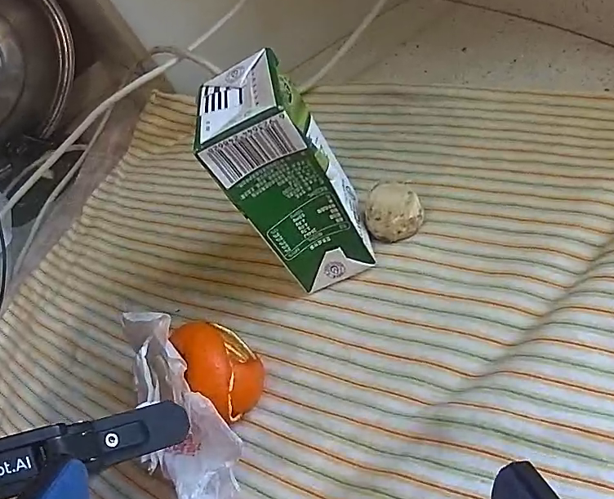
Prompt: Distance of the orange at pixel column 218, row 372 from the lens?
Response: 20.7cm

Prompt: Distance of the small pale ball at pixel column 396, row 212 from the lens?
Response: 25.2cm

Prompt: Distance of the wrapper at pixel column 192, row 441 from the lens?
Response: 19.4cm

Prompt: Distance of the carton at pixel column 282, row 171 from the lens?
Response: 21.4cm

Prompt: Distance of the point at column 302, row 459 from the lens?
Response: 19.9cm

Prompt: Distance of the point at column 320, row 364 from the lens?
Response: 23.1cm

Prompt: How far does the point at column 522, row 207 lie from the point of view of this shot?
Response: 24.5cm

Prompt: Kindly provide the distance between the carton at pixel column 282, row 171 and the cloth at pixel column 608, row 318.
Response: 15.2cm

